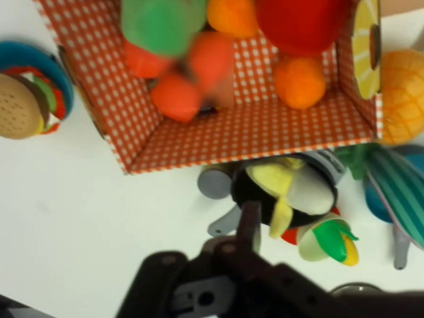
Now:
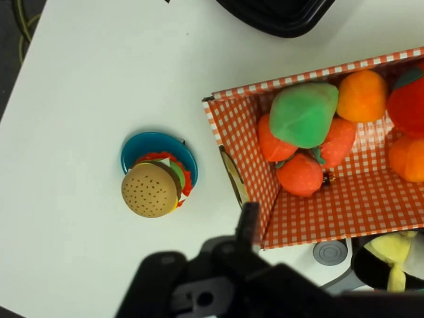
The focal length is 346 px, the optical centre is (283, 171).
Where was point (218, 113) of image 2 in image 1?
[52, 6]
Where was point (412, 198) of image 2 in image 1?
[292, 125]
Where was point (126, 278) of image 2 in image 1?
[15, 214]
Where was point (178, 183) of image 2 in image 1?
[43, 100]
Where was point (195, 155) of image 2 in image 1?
hidden
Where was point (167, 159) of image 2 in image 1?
[30, 74]
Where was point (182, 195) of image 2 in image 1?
[52, 117]
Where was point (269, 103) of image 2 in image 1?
hidden
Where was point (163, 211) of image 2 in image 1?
[25, 132]
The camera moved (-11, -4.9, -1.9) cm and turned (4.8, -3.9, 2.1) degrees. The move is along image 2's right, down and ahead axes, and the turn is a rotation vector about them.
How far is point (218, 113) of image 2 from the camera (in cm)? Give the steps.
In image 1: (52, 6)
Lens distortion: small
Corrected for the turn = (52, 6) rotated by (-4.8, 3.9, -2.1) degrees = (87, 54)
Parallax in x = 87 - 218 = -131 px
Pixels from centre = 87 - 283 = -196 px
Depth = (focal length * move right - pixels from centre * move ahead) / parallax = (346 * (-11) - (-196) * (-1.9)) / (-131) = (-3806 - 372.4) / (-131) = -4178.4 / (-131) = 31.9 cm
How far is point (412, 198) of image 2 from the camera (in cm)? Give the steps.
In image 1: (292, 125)
Lens distortion: small
Corrected for the turn = (292, 125) rotated by (-4.8, 3.9, -2.1) degrees = (314, 153)
Parallax in x = 314 - 412 = -98 px
Pixels from centre = 314 - 283 = 31 px
Depth = (focal length * move right - pixels from centre * move ahead) / parallax = (346 * (-11) - 31 * (-1.9)) / (-98) = (-3806 - (-58.9)) / (-98) = -3747.1 / (-98) = 38.2 cm
